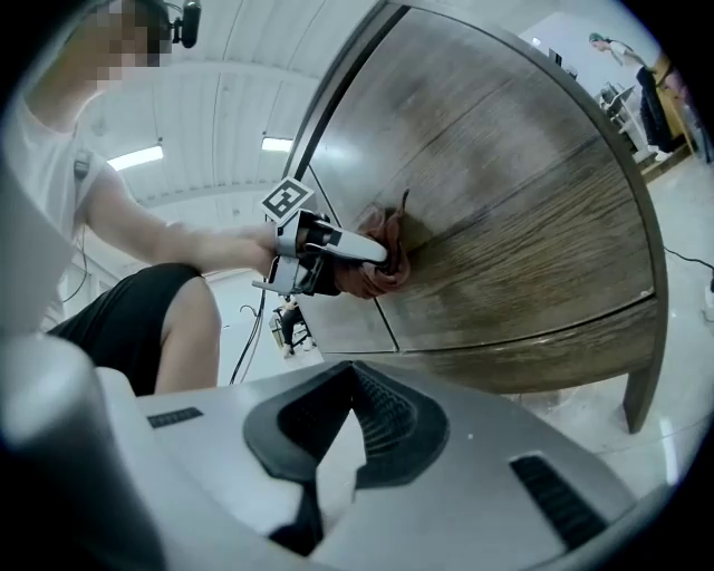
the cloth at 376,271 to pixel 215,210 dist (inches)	151.2
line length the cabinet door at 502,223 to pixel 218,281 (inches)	217.7
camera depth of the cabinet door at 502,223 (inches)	5.2
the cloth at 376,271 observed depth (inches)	7.8
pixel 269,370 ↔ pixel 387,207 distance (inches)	70.4
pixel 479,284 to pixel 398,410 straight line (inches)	6.7
